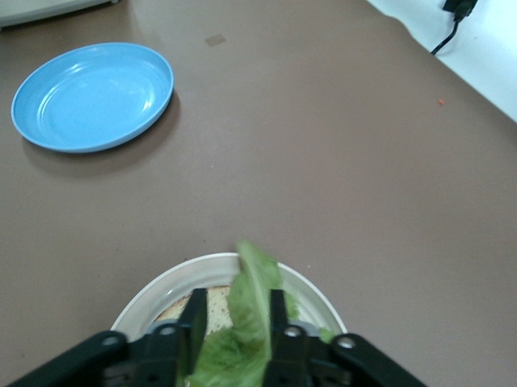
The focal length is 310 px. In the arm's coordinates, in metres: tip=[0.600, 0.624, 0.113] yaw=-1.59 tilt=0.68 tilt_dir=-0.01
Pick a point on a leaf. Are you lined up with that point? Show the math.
Leaf: pixel (251, 302)
Spot straight below the gripper: (246, 333)
Gap right in the image ≈ 0.004 m
Gap up in the image ≈ 0.021 m
Image right, in the arm's axes = (cos(yaw), sin(yaw)) = (cos(-1.59), sin(-1.59)) = (-0.019, -1.000)
Image up, in the arm's axes = (-sin(yaw), cos(yaw)) = (1.000, -0.019)
Move = gap right × image right + gap up × image up = 0.004 × (-0.019, -1.000) + 0.021 × (1.000, -0.019) = (0.021, -0.004) m
Goal = tip + move = (0.600, 0.624) + (0.021, -0.004) = (0.621, 0.620) m
Distance to move = √(0.021² + (-0.004)²) = 0.021 m
Lined up (within 0.02 m)? 0.021 ≥ 0.02, so no
